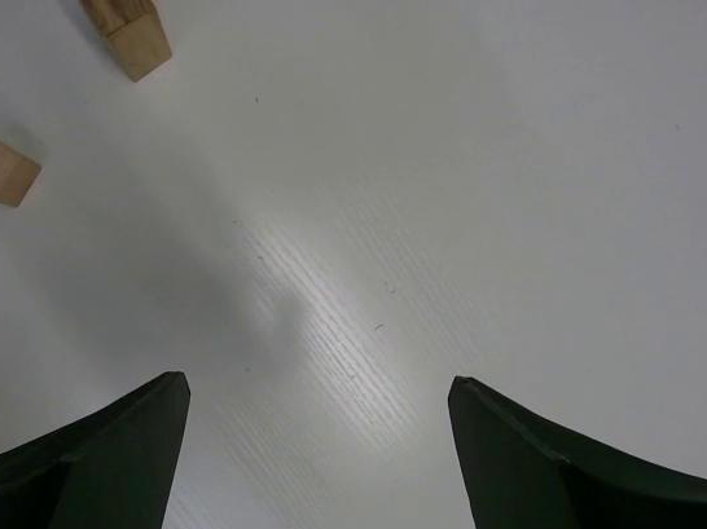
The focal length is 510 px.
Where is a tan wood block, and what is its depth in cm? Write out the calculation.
Pixel: (140, 45)
Edge pixels: (119, 60), (164, 34)
Apparent size = sqrt((164 - 119)^2 + (60 - 34)^2) = 52 px
Real size: about 2.9 cm
Distance from the camera = focal length * real size / apparent size = 510 * 2.9 / 52 = 28.4 cm
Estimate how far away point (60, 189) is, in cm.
30.9
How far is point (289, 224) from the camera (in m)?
0.33
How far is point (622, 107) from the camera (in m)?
0.36
